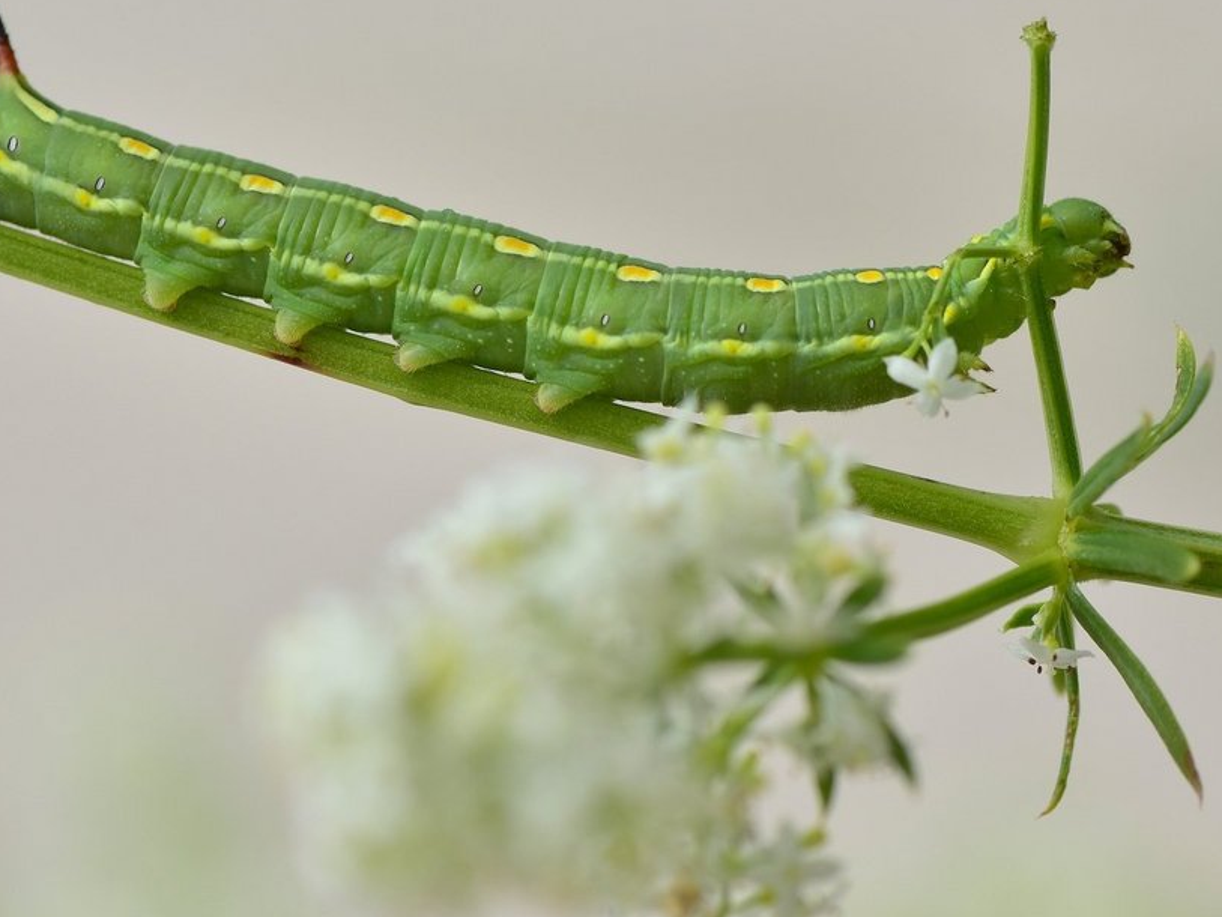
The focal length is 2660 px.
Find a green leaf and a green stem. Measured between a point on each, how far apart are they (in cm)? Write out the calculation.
Green leaf: at (1138, 684), depth ≈ 9.4 cm
Green stem: at (1031, 275), depth ≈ 9.7 cm
Difference across the image ≈ 1.5 cm
Depth difference = 9.7 − 9.4 = 0.3 cm
Distance = √(difference across the image² + depth difference²) = √(1.5² + 0.3²) = 1.5 cm
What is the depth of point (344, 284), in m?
0.12
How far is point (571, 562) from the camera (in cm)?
7.2
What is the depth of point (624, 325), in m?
0.12
